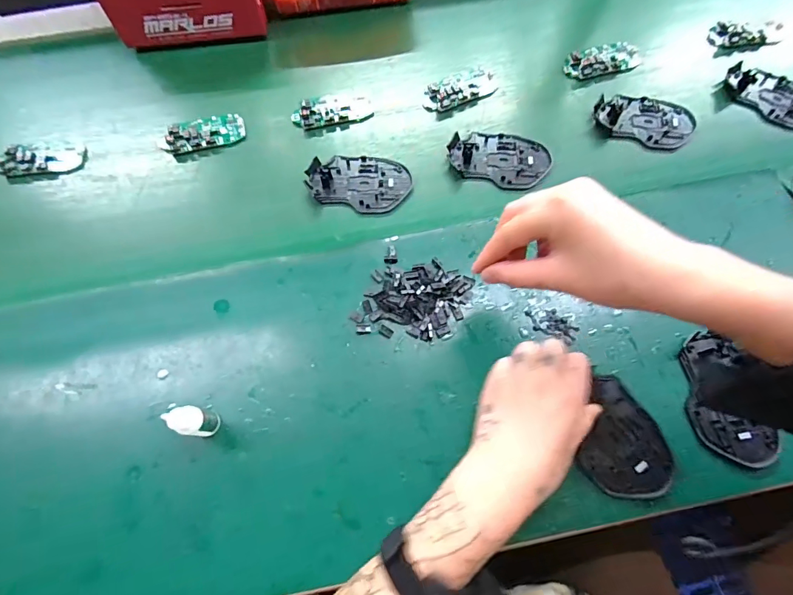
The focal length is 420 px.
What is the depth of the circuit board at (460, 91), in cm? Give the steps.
Endpoints: (422, 104), (493, 77)
True size ~ 9.6 cm
Size in the image = sqrt((493 - 422)**2 + (104 - 77)**2) = 76 px
Depth = focal length * true size / size in the image = 420 * 9.6 / 76 = 53.1 cm
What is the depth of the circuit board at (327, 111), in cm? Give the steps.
Endpoints: (290, 117), (371, 104)
True size ~ 10.2 cm
Size in the image = sqrt((371 - 290)**2 + (117 - 104)**2) = 82 px
Depth = focal length * true size / size in the image = 420 * 10.2 / 82 = 52.2 cm
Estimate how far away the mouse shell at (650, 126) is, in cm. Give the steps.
Endpoints: (593, 108), (693, 133)
True size ~ 12.5 cm
Size in the image = sqrt((693 - 593)**2 + (133 - 108)**2) = 103 px
Depth = focal length * true size / size in the image = 420 * 12.5 / 103 = 51.0 cm
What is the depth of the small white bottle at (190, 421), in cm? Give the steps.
Endpoints: (160, 416), (221, 424)
True size ~ 5.1 cm
Size in the image = sqrt((221 - 160)**2 + (424 - 416)**2) = 62 px
Depth = focal length * true size / size in the image = 420 * 5.1 / 62 = 34.5 cm
